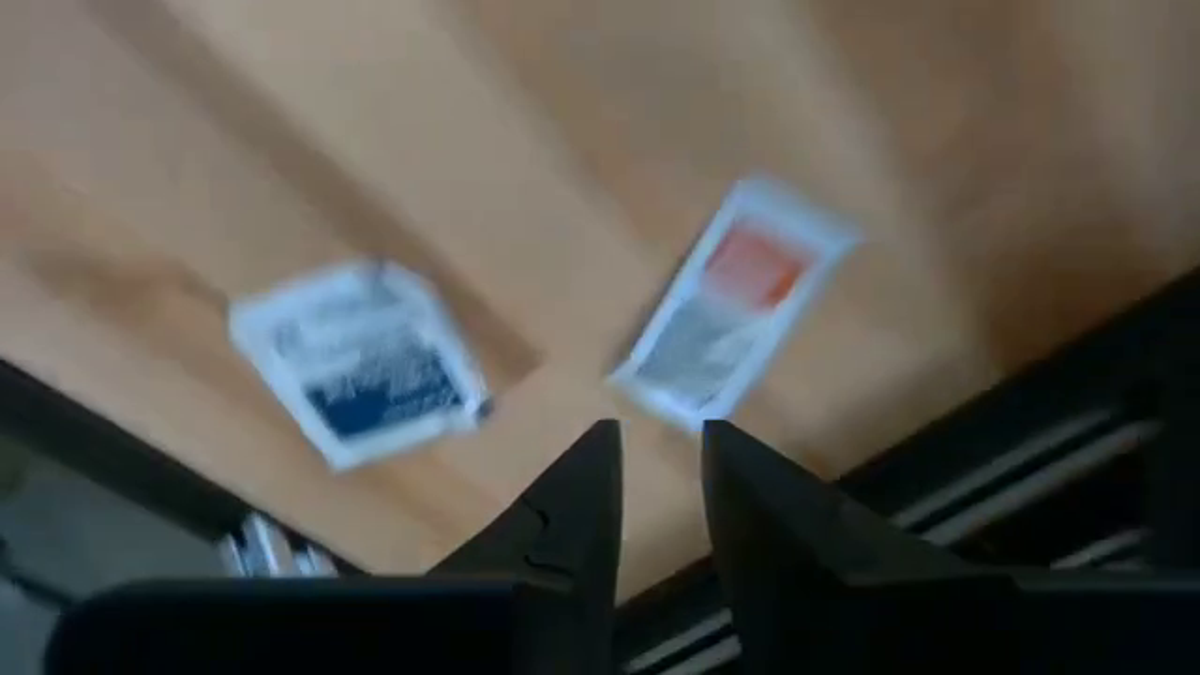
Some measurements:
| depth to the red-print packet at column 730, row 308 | 159 mm. |
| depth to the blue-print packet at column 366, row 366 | 159 mm. |
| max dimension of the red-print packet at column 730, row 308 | 71 mm. |
